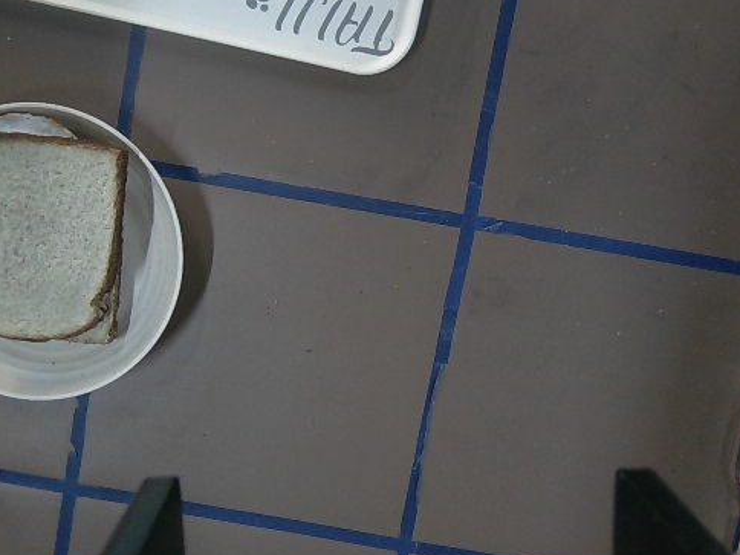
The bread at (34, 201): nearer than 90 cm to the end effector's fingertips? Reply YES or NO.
YES

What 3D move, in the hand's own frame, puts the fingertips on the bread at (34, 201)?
left 21.0 cm / up 5.1 cm / forward 30.1 cm

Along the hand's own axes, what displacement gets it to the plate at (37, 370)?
left 22.8 cm / down 7.1 cm / forward 33.7 cm

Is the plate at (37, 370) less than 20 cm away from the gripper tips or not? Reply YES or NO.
NO

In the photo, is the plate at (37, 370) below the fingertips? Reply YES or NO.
NO

